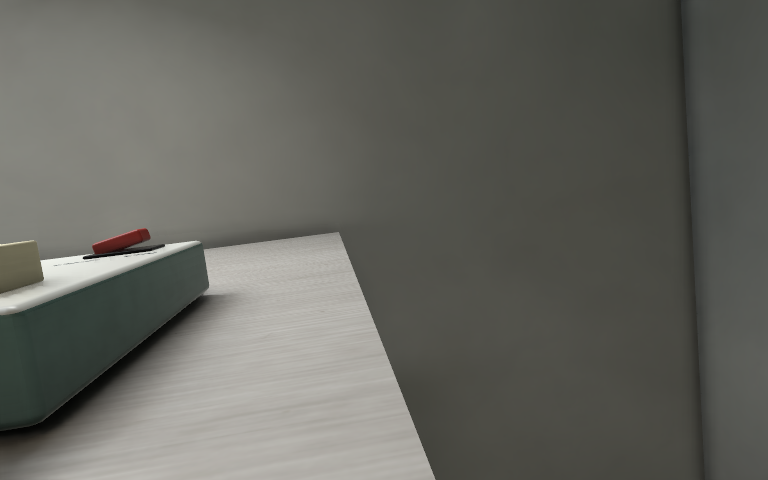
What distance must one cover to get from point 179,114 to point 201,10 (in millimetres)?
160

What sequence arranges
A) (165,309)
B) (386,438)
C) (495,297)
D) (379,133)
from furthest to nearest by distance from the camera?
(495,297) > (379,133) > (165,309) > (386,438)

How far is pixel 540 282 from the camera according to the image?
82.7cm

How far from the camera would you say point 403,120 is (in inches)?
30.41

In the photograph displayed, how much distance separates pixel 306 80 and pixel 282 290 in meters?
0.53

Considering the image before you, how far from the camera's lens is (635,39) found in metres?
0.81

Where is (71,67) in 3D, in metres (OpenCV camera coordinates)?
(-0.464, -0.256, 0.705)

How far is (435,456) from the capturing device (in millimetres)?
833

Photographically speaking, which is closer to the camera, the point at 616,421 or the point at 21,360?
the point at 21,360

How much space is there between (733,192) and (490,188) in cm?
38.1

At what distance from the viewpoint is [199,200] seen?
74.4cm

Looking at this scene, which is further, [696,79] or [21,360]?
[696,79]

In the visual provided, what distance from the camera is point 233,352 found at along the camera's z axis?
0.623ft

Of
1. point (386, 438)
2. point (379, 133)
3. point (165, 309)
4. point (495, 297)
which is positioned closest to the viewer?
point (386, 438)

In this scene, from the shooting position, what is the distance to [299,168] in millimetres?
759

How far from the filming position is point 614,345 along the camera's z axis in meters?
0.86

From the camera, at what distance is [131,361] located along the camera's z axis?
0.637ft

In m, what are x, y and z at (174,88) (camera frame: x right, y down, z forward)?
(-0.320, -0.232, 0.725)

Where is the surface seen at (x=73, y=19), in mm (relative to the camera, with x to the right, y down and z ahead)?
(-458, -325, 699)

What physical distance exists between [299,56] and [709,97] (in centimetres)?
67.1

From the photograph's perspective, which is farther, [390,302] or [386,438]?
[390,302]

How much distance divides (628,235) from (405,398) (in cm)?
48.6

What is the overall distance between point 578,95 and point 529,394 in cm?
52.7
